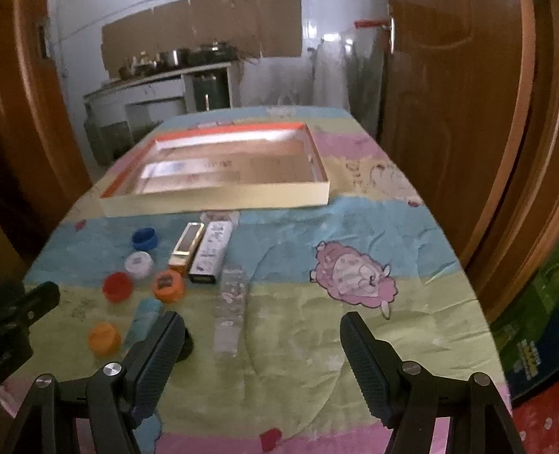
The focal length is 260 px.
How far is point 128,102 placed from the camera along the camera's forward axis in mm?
1541

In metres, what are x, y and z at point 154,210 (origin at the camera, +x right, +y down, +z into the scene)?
(-0.155, -0.023, 0.300)

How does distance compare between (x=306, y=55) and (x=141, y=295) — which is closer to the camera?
(x=141, y=295)

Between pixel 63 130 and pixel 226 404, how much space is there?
17.91 inches

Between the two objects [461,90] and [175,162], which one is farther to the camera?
[461,90]

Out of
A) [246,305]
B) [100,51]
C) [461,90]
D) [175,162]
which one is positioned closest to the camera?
[246,305]

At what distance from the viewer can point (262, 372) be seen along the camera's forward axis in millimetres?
159

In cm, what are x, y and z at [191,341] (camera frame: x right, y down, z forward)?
(-6.5, 8.5, 17.3)

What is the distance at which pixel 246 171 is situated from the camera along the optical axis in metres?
0.371

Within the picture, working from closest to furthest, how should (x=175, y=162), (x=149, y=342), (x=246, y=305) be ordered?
(x=149, y=342)
(x=246, y=305)
(x=175, y=162)

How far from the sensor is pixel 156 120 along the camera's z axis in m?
1.896

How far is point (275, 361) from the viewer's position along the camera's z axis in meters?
0.166

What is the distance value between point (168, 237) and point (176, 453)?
0.216 metres

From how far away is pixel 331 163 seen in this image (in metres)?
0.400

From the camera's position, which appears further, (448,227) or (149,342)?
(448,227)

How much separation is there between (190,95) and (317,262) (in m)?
1.815

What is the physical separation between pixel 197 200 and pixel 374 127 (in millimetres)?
1326

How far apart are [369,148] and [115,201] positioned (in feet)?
1.410

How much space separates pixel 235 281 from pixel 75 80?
2.931 meters

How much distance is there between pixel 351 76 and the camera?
152.4 cm

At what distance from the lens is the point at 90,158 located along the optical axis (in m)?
2.190

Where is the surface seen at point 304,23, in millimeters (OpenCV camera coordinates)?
(231, -1661, 1646)

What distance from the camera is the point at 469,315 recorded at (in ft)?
0.604
